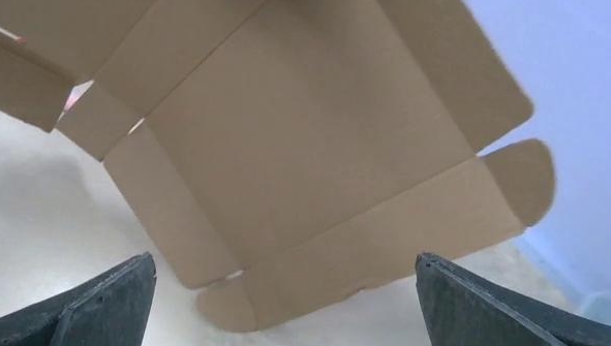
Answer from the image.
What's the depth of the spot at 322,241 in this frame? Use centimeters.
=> roughly 36.3 centimeters
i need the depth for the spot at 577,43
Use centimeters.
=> roughly 46.3 centimeters
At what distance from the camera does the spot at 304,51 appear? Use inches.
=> roughly 12.2 inches
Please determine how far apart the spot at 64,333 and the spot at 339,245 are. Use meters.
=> roughly 0.281 meters
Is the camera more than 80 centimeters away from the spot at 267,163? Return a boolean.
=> false
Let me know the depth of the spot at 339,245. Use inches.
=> roughly 14.0 inches
